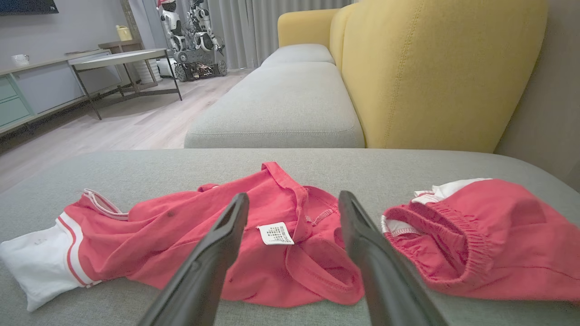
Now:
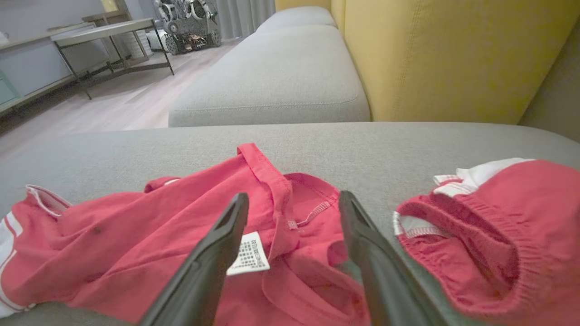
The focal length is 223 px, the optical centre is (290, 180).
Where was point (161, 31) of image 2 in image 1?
[171, 60]
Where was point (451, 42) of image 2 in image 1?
[430, 85]
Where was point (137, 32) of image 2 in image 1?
[149, 60]
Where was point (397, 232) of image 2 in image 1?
[384, 230]
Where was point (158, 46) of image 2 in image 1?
[167, 73]
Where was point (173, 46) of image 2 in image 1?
[181, 74]
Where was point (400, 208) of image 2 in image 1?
[386, 213]
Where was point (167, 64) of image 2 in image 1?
[176, 90]
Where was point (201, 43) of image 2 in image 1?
[208, 72]
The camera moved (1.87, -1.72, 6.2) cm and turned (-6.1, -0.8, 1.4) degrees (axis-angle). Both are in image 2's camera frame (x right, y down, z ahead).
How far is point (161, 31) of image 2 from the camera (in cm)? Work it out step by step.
In image 1: (171, 60)
Lens distortion: small
Corrected for the turn = (171, 60) rotated by (6.1, 0.8, -1.4) degrees = (164, 32)
Shift in x = 164 - 161 = 3 px, too small to triangulate
Depth ≈ 283.7 cm
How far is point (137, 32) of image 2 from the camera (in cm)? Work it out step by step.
In image 1: (149, 60)
Lens distortion: small
Corrected for the turn = (149, 60) rotated by (6.1, 0.8, -1.4) degrees = (141, 32)
Shift in x = 141 - 137 = 4 px, too small to triangulate
Depth ≈ 263.6 cm
